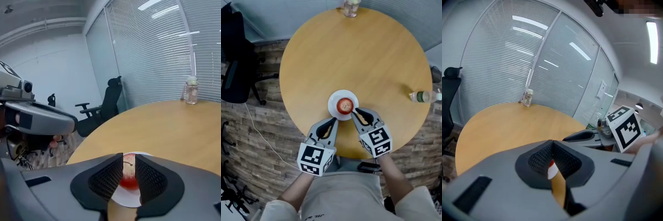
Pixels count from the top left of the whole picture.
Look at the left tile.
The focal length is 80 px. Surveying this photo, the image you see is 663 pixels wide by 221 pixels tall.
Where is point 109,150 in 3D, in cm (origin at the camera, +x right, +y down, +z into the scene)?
(-0.6, 14.3, 28.2)

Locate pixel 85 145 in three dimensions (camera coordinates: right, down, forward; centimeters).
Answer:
(-11.1, 15.0, 34.9)

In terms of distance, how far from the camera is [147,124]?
35.8cm

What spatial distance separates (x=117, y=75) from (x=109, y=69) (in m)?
0.26

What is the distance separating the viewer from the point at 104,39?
1237mm

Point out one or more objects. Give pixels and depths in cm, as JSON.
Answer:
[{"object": "apple", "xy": [128, 179], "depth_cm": 12.0}]

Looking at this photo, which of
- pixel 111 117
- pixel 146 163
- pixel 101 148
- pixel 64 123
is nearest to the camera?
pixel 146 163

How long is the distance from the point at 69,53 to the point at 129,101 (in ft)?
6.24

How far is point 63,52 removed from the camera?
1.77m

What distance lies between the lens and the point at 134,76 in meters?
1.03

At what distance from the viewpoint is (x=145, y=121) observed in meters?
0.38

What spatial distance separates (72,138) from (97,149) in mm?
1739

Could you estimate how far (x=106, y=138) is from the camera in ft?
1.17

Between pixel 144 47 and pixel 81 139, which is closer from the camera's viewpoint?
pixel 144 47

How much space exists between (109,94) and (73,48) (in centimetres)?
166.6

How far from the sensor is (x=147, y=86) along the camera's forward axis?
0.92m

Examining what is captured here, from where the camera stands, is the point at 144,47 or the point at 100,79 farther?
the point at 100,79

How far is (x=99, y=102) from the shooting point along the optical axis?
2.29 metres
